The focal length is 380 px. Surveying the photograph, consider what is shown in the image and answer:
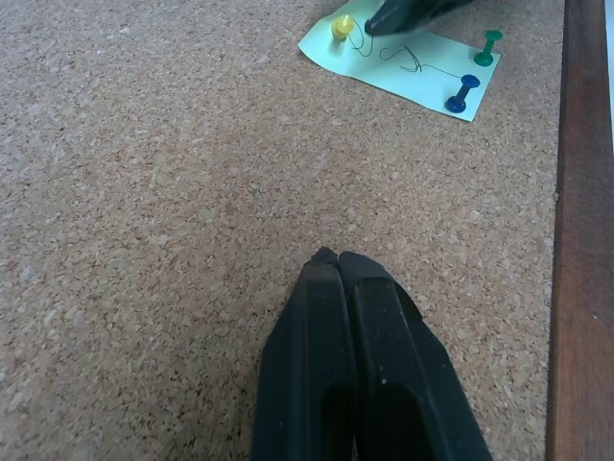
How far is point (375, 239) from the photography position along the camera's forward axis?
113 millimetres

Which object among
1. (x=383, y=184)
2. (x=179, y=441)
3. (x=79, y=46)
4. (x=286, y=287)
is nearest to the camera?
(x=179, y=441)

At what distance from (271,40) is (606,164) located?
0.139 m

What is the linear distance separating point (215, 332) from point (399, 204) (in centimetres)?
6.8

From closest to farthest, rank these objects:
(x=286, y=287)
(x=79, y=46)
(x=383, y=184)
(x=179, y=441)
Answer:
(x=179, y=441) < (x=286, y=287) < (x=383, y=184) < (x=79, y=46)

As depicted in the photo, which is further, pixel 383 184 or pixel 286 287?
pixel 383 184

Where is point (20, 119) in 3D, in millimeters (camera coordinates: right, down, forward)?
(-98, -39, 129)

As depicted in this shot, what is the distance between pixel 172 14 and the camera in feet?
0.548

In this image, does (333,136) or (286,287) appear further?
(333,136)

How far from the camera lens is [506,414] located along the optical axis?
9.0 centimetres

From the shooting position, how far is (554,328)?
0.101 metres

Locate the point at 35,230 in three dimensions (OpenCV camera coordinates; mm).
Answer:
(-77, -1, 107)

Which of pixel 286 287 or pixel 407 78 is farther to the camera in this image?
pixel 407 78

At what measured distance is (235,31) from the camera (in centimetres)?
16.3

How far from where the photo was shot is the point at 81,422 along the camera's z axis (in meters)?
0.083

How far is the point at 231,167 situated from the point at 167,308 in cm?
5.0

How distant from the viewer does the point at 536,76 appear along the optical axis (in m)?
0.162

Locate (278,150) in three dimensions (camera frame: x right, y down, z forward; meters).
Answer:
(-0.010, -0.028, 0.129)

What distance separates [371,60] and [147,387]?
14.5cm

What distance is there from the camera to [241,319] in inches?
3.84

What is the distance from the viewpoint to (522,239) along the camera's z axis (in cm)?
11.7

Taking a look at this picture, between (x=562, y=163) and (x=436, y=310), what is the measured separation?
79mm

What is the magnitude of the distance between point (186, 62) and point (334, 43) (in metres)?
0.063
